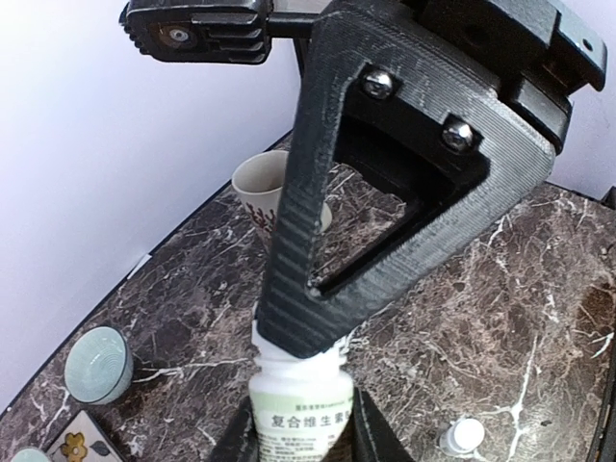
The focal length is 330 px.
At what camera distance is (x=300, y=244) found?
72mm

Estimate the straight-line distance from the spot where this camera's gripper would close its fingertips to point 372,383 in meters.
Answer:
0.28

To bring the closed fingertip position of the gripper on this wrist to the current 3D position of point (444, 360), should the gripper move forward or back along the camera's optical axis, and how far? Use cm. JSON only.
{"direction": "forward", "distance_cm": 24.3}

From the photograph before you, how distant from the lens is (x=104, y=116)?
430 millimetres

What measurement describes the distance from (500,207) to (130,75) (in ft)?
1.79

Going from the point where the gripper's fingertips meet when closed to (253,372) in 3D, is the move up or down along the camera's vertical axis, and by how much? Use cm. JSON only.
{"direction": "down", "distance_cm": 11.4}

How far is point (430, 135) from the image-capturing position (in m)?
0.07

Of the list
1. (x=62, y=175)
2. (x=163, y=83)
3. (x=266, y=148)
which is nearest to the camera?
(x=62, y=175)

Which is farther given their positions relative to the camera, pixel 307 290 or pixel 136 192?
pixel 136 192

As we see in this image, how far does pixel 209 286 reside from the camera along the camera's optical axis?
478 mm

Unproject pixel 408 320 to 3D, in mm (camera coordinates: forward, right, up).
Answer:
(381, 133, -108)

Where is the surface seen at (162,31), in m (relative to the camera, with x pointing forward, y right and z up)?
(0.095, -0.049, 0.071)

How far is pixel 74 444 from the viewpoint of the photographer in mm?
309

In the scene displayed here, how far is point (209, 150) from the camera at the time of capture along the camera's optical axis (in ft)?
2.03

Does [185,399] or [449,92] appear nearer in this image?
[449,92]

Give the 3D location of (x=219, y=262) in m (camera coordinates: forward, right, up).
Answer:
(0.508, -0.125, -0.046)

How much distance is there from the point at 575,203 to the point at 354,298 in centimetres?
60.3

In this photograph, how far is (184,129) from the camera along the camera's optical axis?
55.8 centimetres

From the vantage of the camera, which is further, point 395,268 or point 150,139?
point 150,139

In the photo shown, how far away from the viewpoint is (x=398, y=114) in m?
0.07

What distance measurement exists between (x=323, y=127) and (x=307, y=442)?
0.07 meters

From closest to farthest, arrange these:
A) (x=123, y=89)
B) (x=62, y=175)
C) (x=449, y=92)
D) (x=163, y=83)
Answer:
1. (x=449, y=92)
2. (x=62, y=175)
3. (x=123, y=89)
4. (x=163, y=83)

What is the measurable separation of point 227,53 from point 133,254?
536mm

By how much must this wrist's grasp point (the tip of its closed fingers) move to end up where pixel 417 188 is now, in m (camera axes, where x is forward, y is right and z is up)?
(0.006, 0.034, 0.068)

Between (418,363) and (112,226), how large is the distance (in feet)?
1.67

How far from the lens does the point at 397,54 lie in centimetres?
6.3

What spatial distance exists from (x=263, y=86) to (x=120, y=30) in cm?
34.3
